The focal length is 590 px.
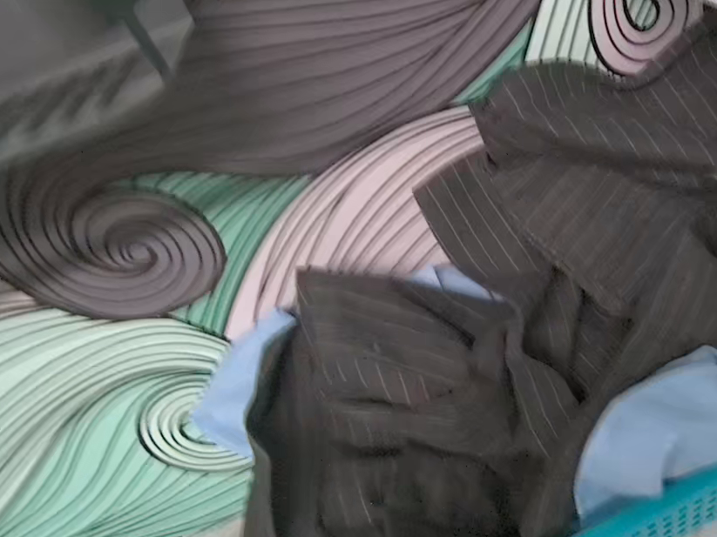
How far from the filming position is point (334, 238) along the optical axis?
0.483 m

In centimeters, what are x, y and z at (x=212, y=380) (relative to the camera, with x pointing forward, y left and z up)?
(50.4, 10.3, -8.3)

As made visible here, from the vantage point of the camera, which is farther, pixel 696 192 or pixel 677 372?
pixel 696 192

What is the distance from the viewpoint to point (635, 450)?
0.245 metres

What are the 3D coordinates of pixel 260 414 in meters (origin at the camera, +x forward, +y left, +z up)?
(0.436, 0.060, -0.095)

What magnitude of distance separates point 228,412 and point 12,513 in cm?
21.0

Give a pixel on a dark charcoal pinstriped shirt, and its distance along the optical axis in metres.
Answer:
(517, 359), 0.365 metres

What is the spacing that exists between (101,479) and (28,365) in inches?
4.43

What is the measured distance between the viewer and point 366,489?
1.224ft

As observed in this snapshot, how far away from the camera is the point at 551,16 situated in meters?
0.407

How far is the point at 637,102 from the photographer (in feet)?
1.255

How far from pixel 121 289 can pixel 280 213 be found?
0.394 feet

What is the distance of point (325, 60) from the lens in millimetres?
418

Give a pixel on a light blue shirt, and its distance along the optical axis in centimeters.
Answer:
[669, 432], 23.2 centimeters

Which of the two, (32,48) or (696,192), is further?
(696,192)

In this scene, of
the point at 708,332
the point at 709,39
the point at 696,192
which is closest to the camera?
the point at 708,332

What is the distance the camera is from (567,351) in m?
0.362

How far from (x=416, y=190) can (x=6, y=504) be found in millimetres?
405

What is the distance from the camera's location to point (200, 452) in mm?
564
